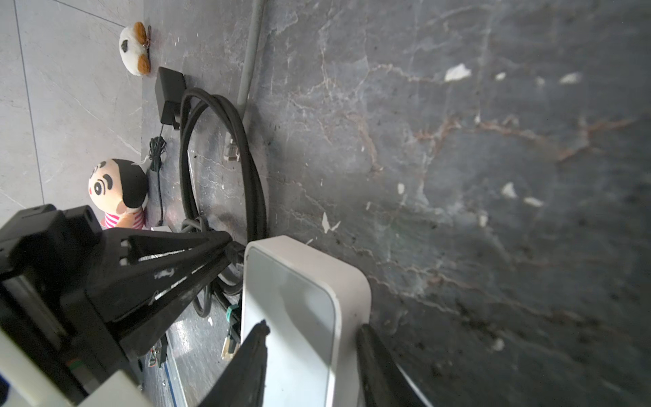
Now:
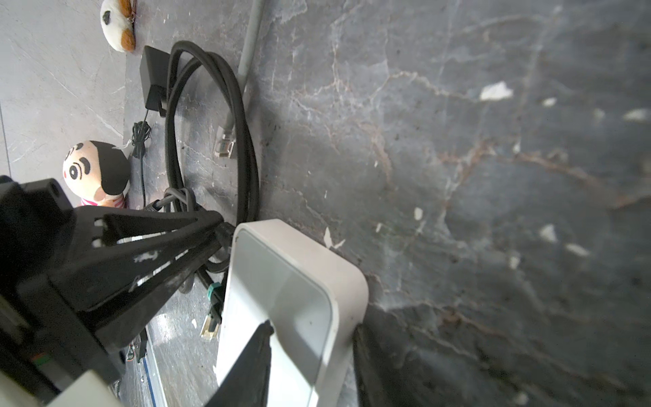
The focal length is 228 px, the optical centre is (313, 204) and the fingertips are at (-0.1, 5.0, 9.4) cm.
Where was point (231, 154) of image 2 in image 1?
[238, 157]
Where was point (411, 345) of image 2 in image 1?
[402, 310]
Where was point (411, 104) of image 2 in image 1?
[389, 92]
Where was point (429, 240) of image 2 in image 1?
[411, 211]
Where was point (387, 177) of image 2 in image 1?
[372, 159]
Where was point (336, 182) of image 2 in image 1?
[330, 170]
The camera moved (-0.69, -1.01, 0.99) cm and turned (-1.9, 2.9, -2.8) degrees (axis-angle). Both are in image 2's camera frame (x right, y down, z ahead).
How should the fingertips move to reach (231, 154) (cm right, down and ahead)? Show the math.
Same point in image 1: (238, 157)
Lens distortion: small
With the camera's turn undone = (238, 157) rotated by (1.9, -2.9, 2.8) degrees = (227, 144)
Parallax in y = 144 − 154 = -10 px
Pixels from centre = 144 − 204 = -60 px
Depth = (focal length × move down − pixels from centre × move ahead) / parallax = (228 × (-1.01) − (-60) × 0.99) / (-10) = (-230.28 − (-59.4)) / (-10) = -170.88 / (-10) = 17.1 cm
Right of the camera ≈ -6.1 cm
Down from the camera ≈ -3.5 cm
From the fingertips = (right, down, depth) − fingertips = (-6.1, -3.5, 17.1) − (-0.1, 5.0, 9.4) = (-6.0, -8.5, 7.7) cm
Between the fingers? no
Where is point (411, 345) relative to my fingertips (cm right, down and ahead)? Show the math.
Same point in image 1: (402, 310)
Lens distortion: small
With the camera's turn undone = (402, 310) rotated by (1.9, -2.9, 2.8) degrees = (383, 303)
Parallax in y = 303 − 345 = -42 px
Pixels from centre = 303 − 204 = 99 px
Depth = (focal length × move down − pixels from centre × move ahead) / parallax = (228 × (-1.01) − 99 × 0.99) / (-42) = (-230.28 − 98.01) / (-42) = -328.29 / (-42) = 7.8 cm
Right of the camera ≈ 3.4 cm
Down from the camera ≈ 4.6 cm
From the fingertips = (right, down, depth) − fingertips = (3.4, 4.6, 7.8) − (-0.1, 5.0, 9.4) = (3.5, -0.4, -1.6) cm
Between the fingers? maybe
